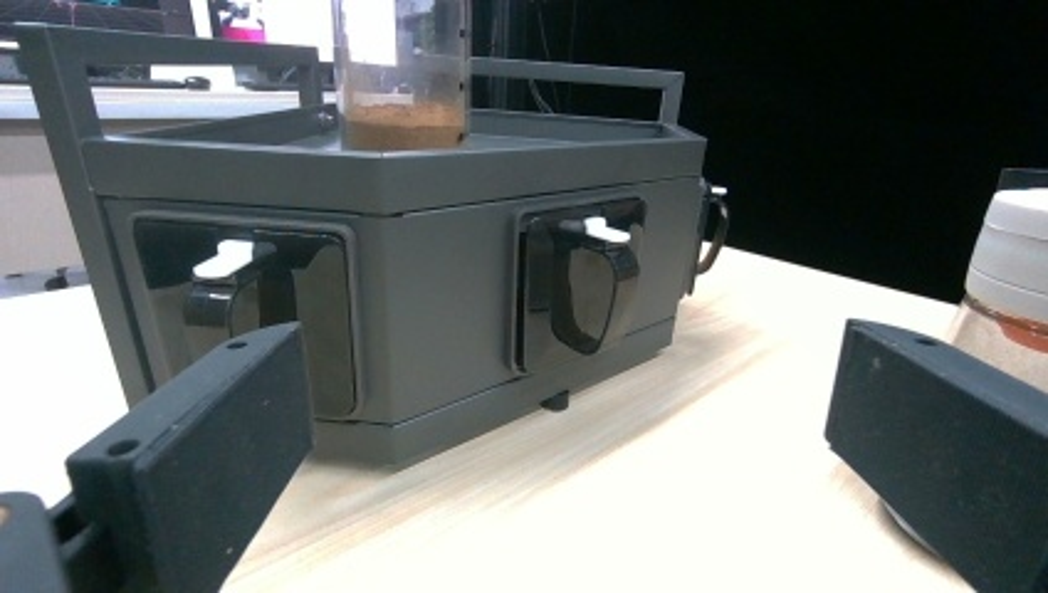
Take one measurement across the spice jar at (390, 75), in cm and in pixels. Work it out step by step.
True span ≈ 5.3 cm
Edge pixels: (337, 75), (468, 75)
Span in the image = 468 - 337 = 131 px
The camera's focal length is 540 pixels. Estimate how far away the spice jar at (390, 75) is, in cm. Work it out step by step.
Depth = focal length · true span / span in the image = 540 · 5.3 / 131 = 21.8 cm
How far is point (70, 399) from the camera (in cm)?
27.1
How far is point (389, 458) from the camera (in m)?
0.226
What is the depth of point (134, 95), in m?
1.664
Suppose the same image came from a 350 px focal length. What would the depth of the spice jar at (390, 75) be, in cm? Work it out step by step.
Depth = focal length · true span / span in the image = 350 · 5.3 / 131 = 14.2 cm
